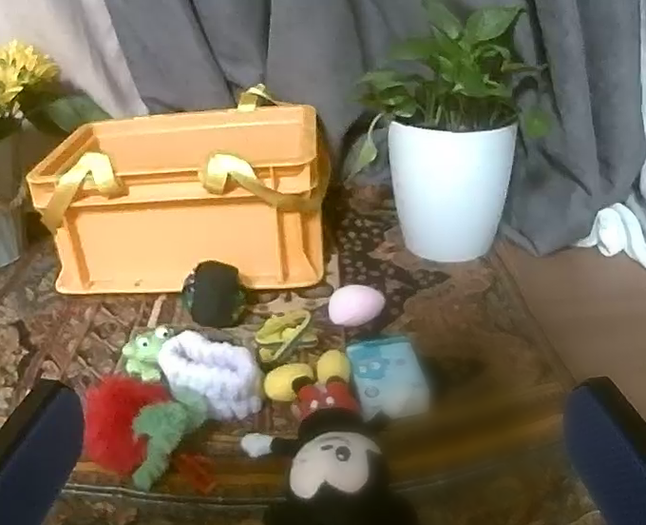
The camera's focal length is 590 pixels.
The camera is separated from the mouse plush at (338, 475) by 0.341 m.
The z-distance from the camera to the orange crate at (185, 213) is 0.564 m.
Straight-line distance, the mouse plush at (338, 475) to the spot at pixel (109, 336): 0.307 m.
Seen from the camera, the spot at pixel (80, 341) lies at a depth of 0.544 m.
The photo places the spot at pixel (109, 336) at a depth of 0.549 m.
